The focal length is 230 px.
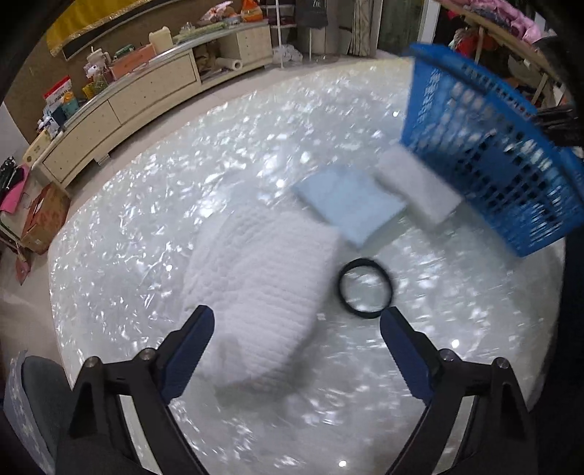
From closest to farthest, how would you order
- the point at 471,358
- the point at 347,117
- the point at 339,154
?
the point at 471,358 < the point at 339,154 < the point at 347,117

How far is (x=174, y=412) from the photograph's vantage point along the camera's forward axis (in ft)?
0.402

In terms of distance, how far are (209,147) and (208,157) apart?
2.0 centimetres

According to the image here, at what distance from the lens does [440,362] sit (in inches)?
2.38

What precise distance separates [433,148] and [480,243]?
0.372ft

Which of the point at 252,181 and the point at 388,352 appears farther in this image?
the point at 252,181

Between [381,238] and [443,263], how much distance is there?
67mm

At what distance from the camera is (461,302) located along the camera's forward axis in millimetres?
155

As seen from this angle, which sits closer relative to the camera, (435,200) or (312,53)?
(435,200)

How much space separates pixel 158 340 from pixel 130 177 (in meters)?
0.222

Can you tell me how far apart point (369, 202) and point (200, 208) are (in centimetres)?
16.1

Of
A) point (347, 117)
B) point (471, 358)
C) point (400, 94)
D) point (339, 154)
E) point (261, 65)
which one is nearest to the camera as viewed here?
point (471, 358)

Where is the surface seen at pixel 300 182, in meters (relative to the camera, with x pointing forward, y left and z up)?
(0.211, -0.005, 0.060)

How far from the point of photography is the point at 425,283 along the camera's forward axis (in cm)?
16.6

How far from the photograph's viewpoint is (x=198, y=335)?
0.088 metres

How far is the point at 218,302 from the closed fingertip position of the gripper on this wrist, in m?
0.047

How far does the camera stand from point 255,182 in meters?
0.216

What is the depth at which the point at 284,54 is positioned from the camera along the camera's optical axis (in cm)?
125.8

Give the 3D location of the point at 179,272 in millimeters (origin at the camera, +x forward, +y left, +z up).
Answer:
(176, 101, -24)

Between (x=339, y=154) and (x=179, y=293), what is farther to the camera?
(x=339, y=154)

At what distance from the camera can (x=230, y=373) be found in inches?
4.35

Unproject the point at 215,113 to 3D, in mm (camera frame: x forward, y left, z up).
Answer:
(284, 121, 199)

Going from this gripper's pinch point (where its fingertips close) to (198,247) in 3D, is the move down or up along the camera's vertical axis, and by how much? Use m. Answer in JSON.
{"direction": "up", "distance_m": 0.033}

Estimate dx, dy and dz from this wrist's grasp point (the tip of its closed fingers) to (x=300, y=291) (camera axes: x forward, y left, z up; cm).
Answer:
(0.6, -0.4, 0.6)

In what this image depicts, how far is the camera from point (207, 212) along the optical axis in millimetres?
202

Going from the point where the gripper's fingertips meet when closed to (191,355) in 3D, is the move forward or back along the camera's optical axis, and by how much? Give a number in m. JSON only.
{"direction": "back", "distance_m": 0.051}

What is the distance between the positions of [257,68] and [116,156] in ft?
3.866
